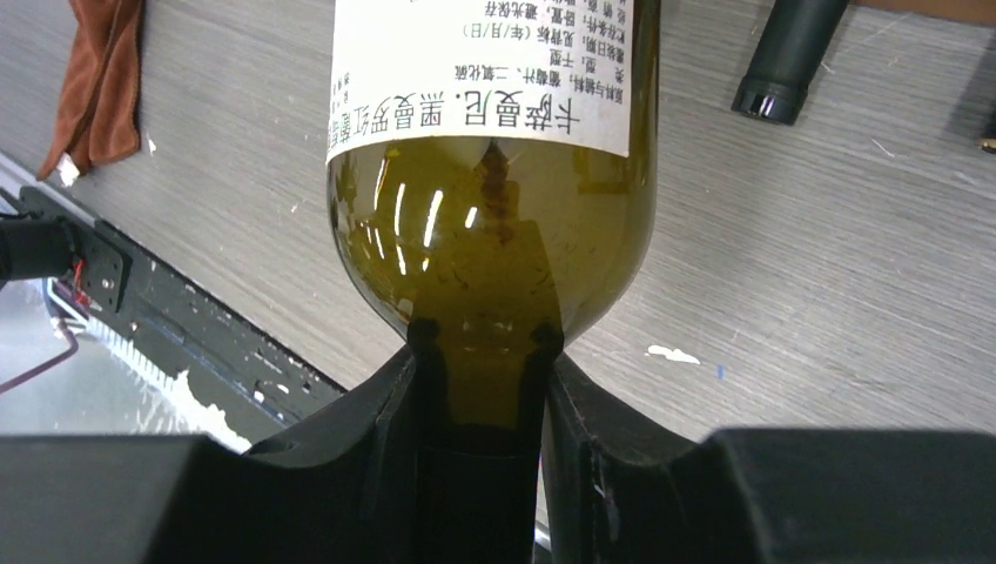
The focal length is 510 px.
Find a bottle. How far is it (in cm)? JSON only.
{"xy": [492, 161], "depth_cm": 8.7}
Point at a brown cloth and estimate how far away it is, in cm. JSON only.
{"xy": [98, 138], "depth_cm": 49.6}
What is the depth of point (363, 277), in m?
0.11
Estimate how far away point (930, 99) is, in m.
0.23
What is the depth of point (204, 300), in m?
0.47
